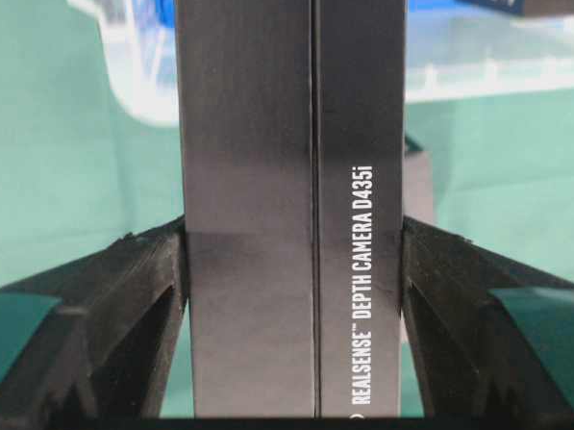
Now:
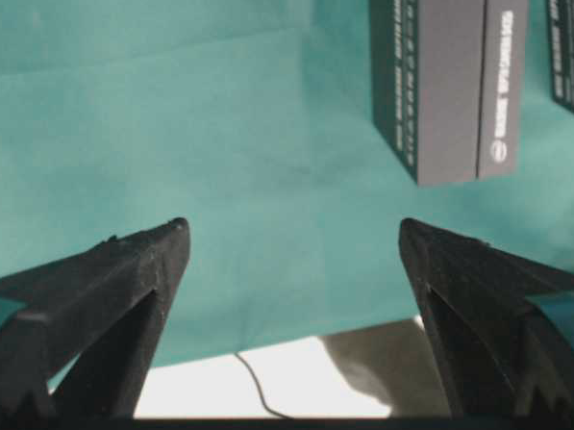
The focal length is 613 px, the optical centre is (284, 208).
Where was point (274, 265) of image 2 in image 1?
hidden
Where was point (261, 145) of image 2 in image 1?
hidden
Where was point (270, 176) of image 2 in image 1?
hidden
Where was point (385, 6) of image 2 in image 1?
hidden
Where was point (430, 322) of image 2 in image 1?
on the gripper
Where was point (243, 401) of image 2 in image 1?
out of view
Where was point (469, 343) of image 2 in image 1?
on the gripper
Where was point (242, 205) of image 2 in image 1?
hidden
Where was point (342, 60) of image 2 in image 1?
hidden
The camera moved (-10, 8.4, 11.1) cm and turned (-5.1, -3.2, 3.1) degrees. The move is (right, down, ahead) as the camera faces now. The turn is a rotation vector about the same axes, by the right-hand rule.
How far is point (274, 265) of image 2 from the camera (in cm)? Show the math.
Match in image 1: hidden, so can't triangulate
Depth ~ 43.4 cm
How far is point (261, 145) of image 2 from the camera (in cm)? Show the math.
Match in image 1: hidden, so can't triangulate
Depth ~ 39.0 cm
